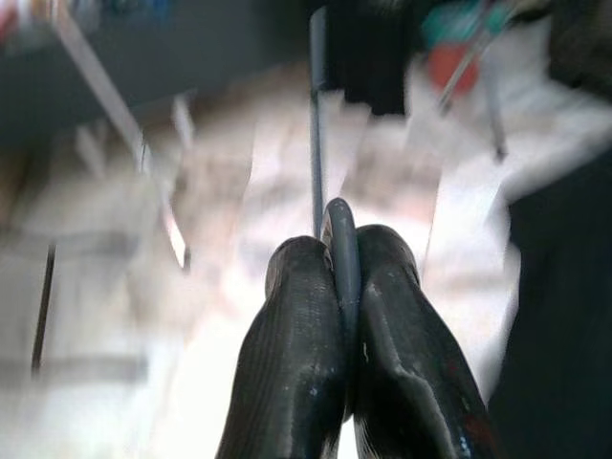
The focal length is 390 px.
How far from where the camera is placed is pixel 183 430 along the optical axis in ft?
2.92

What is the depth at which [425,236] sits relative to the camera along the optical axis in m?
1.13

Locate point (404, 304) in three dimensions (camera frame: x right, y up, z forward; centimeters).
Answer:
(1.6, -1.3, 6.3)

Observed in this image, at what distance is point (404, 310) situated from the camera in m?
0.06

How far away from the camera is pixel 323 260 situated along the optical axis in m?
0.08

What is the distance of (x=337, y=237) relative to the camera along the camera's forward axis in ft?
0.26

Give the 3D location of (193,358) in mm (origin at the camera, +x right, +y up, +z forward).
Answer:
(-301, -340, 999)

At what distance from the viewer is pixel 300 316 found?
0.208 feet

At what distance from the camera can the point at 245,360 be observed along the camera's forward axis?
0.06 meters

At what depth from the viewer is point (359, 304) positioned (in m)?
0.07

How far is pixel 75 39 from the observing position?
90.6 centimetres

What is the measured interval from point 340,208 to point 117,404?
107.7 centimetres

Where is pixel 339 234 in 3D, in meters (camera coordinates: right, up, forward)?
(0.006, -0.002, 0.080)
